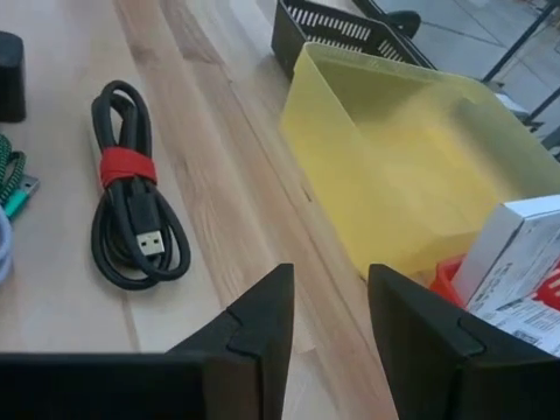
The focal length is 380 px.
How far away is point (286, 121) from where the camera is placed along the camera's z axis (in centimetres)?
32.2

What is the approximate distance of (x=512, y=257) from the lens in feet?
0.677

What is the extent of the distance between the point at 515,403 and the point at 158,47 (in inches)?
14.01

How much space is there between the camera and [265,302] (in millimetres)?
79

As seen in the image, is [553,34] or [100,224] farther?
[553,34]

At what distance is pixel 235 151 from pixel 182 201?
6.7cm

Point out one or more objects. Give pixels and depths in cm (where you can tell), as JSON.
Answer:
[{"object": "bin", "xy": [412, 153], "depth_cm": 39.4}, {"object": "white box", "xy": [529, 246], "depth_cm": 21.0}, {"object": "red-banded cable", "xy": [133, 198]}]

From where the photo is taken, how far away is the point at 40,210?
0.656ft

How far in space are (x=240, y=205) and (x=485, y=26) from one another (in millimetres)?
4080

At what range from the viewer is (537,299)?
0.289 meters

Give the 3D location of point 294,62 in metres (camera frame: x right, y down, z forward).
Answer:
(0.014, -0.141, 0.362)

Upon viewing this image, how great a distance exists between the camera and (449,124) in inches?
17.49

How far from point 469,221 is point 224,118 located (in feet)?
0.806

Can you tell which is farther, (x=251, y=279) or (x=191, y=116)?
(x=191, y=116)

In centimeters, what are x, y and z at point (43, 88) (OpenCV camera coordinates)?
(-15.4, -8.0, 25.2)

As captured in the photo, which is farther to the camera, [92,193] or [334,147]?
[334,147]

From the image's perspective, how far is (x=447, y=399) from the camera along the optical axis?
6.2cm

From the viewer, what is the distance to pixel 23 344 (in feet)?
0.528
